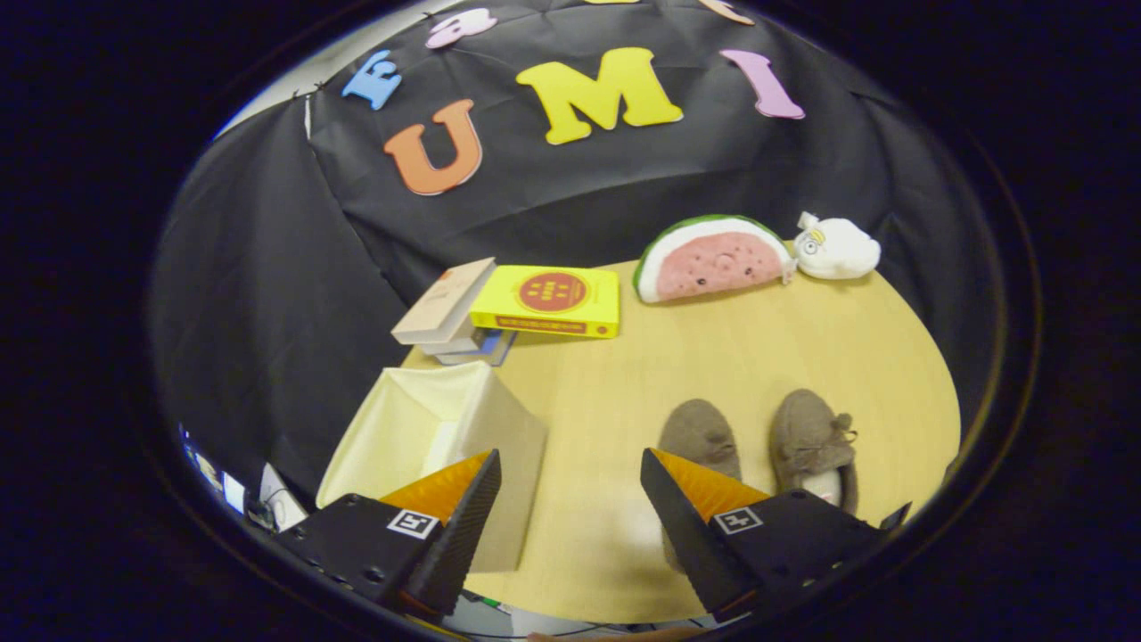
Give me the depth of the watermelon-slice plush at (718, 252). In centimetres, please. Answer in JSON.
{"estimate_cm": 44.0}
how long is the thing, the yellow book
In centimetres, please. Answer in JSON.
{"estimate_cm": 26.7}
